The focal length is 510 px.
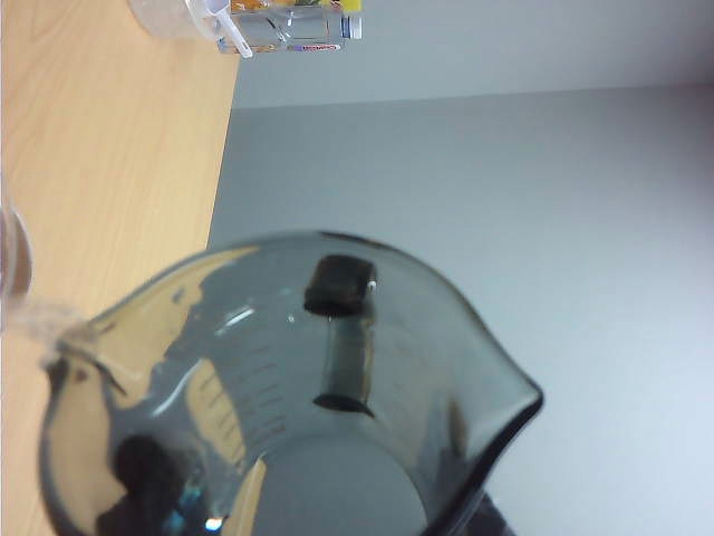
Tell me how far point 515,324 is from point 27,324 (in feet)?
4.902

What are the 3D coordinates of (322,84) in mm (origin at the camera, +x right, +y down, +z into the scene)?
(-177, -796, 2224)

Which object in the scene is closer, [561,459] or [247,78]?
[561,459]

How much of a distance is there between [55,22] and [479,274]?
1.522 meters

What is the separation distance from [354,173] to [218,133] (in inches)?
51.02

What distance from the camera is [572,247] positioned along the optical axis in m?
1.786

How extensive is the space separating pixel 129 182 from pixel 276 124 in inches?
72.78

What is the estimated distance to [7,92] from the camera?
0.370 meters

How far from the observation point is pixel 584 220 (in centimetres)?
183.6

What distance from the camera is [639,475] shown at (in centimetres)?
140.4

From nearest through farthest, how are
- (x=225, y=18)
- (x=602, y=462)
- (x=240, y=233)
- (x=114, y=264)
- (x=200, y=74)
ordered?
1. (x=114, y=264)
2. (x=225, y=18)
3. (x=200, y=74)
4. (x=602, y=462)
5. (x=240, y=233)

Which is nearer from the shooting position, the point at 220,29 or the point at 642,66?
the point at 220,29

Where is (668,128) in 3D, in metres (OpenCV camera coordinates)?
(1.188, -0.534, 1.982)

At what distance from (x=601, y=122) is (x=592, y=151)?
0.518 feet

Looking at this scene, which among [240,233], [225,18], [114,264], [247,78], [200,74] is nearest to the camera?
[114,264]

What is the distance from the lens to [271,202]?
2058 millimetres

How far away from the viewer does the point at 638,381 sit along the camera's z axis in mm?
1531

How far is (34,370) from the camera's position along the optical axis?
390mm

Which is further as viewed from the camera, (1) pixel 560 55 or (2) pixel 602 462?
(1) pixel 560 55

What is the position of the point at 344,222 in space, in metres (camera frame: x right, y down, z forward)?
(-0.075, -0.169, 1.963)

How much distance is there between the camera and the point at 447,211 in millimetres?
1929

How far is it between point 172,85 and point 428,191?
143.1 centimetres

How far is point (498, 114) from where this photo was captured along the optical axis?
7.058 ft
